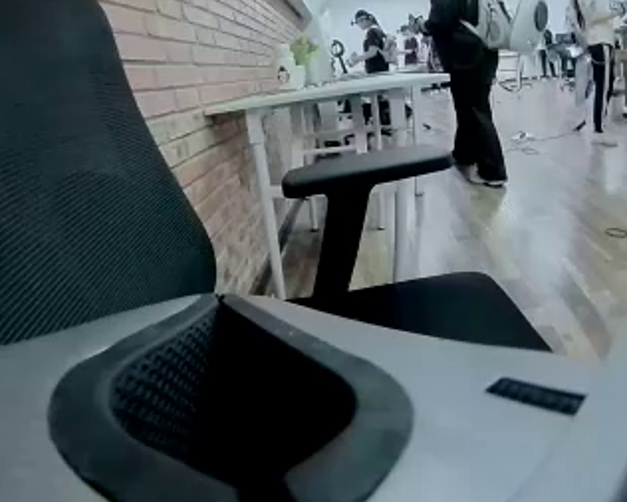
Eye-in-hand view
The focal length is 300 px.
Prompt: The spot at pixel [298, 252] or the spot at pixel [92, 173]: which one is farther away from the camera?
Response: the spot at pixel [298, 252]

Prompt: Looking at this photo, what's the depth of the spot at pixel [278, 167]? A rough figure will do.
Response: about 154 cm

Prompt: Camera-to-spot at pixel [74, 296] range? A rough figure will do.
Response: about 20 cm

Prompt: For the spot at pixel [14, 274] and the spot at pixel [68, 12], whose distance to the camera is larger?
Response: the spot at pixel [68, 12]

Prompt: I want to know how far the spot at pixel [42, 187] is from the camera. A rough figure will do.
Response: about 18 cm

Prompt: What's the 3D distance the spot at pixel [68, 12] to the spot at pixel [42, 187]? A rough figure will do.
Response: about 26 cm

Prompt: The spot at pixel [14, 274] is how far from the spot at pixel [92, 173]? A rough figure will do.
Response: about 13 cm

